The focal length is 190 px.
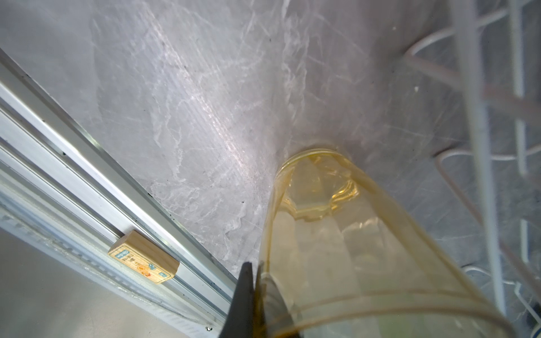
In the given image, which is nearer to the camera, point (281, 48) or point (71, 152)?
point (281, 48)

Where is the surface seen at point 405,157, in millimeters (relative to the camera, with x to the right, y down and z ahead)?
(100, -4, 135)

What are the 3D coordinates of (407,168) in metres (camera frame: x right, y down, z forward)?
(0.106, 0.004, 0.140)

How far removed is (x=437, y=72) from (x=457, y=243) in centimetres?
16.3

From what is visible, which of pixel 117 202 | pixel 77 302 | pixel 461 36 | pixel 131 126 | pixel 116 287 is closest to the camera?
pixel 461 36

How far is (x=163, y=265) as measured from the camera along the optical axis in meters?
0.191

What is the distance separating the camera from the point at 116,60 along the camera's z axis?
0.108 metres

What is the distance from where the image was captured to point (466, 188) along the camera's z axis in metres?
0.148

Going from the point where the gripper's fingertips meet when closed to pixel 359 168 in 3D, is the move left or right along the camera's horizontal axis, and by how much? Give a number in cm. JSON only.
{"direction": "right", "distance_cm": 7.2}

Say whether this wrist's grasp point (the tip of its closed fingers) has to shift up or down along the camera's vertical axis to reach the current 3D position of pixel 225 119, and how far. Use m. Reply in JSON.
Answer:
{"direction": "up", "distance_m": 0.077}

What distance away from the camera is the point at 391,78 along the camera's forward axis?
0.109 m

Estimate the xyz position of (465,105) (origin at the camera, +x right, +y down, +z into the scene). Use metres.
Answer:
(0.123, -0.033, 0.116)

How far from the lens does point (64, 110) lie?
126mm

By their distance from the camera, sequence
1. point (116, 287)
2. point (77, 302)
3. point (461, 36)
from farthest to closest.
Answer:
point (77, 302), point (116, 287), point (461, 36)

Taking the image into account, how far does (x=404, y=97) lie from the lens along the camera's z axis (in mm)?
115

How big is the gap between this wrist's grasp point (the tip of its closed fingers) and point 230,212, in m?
0.077

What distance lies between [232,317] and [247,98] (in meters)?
0.101

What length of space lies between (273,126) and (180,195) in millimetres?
95

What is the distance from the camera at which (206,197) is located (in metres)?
0.157

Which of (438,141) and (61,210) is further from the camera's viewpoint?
(61,210)

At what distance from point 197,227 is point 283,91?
5.33 inches

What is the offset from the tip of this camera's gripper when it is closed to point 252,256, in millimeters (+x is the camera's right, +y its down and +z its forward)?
(-11, 39, 100)

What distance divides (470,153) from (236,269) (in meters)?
0.221

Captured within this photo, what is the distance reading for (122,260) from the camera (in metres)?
0.184

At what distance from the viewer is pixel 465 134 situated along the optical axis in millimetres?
126
